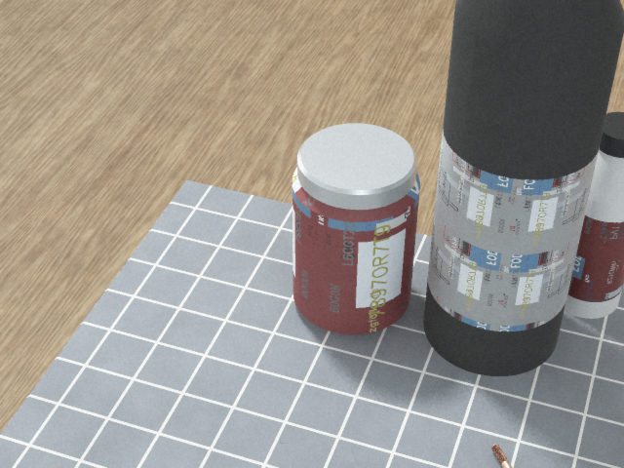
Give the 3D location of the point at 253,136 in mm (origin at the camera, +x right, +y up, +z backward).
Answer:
(-109, 182, -2031)

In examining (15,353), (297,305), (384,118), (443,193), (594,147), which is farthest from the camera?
(384,118)

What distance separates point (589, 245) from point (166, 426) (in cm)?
28.5

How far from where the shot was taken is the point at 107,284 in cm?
172.1

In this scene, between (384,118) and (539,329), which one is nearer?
(539,329)

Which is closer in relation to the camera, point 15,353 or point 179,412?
point 179,412

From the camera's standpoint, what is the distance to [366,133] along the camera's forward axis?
681 millimetres

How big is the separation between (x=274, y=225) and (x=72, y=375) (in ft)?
0.630

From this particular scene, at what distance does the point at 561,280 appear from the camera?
2.133ft

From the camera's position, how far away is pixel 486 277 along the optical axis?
637 millimetres

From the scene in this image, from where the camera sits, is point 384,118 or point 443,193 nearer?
point 443,193

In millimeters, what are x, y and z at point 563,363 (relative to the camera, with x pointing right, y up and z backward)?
(160, -82, -696)

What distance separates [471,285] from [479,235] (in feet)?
0.127

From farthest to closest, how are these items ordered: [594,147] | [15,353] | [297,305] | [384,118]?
[384,118] > [15,353] > [297,305] > [594,147]

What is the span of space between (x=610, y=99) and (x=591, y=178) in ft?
5.219

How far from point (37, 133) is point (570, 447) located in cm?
157.1

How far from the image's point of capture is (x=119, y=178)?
1.929 meters

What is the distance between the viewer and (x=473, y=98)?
0.573 meters

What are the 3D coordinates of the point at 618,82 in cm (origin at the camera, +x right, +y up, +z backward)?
(61.1, 30.2, -218.0)

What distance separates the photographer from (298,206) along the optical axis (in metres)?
0.665

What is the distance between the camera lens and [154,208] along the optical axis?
73.50 inches

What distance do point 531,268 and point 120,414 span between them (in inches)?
10.24

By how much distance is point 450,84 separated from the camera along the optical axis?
592mm
